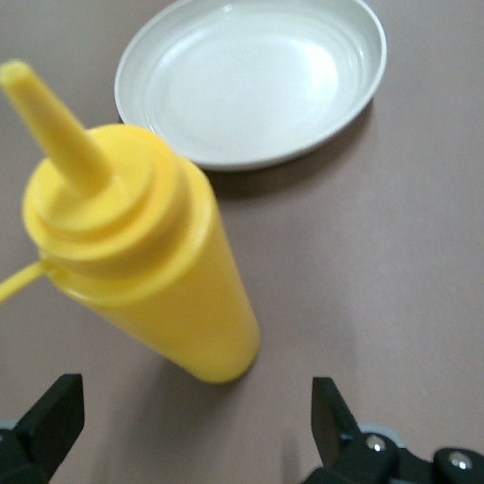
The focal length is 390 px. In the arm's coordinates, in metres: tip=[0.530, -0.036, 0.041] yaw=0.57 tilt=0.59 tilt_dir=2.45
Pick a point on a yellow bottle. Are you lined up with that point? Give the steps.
Yellow bottle: at (154, 283)
Spot straight below the gripper: (223, 393)
Error right in the picture ≈ 0.012 m (as if seen from straight overhead; perspective puts the point's pixel left of the landing spot)
Error up in the picture ≈ 0.014 m
Picture right, in the arm's axes = (cos(yaw), sin(yaw)) = (cos(0.57), sin(0.57)) = (0.842, 0.540)
Picture up, in the arm's axes = (-sin(yaw), cos(yaw)) = (-0.540, 0.842)
Move = error right · picture right + error up · picture up = 0.012 · (0.842, 0.540) + 0.014 · (-0.540, 0.842) = (0.003, 0.018) m
Goal = tip + move = (0.530, -0.036) + (0.003, 0.018) = (0.533, -0.018) m
Distance to move = √(0.003² + 0.018²) = 0.018 m
Lined up (within 0.02 m)? 0.018 < 0.02, so yes
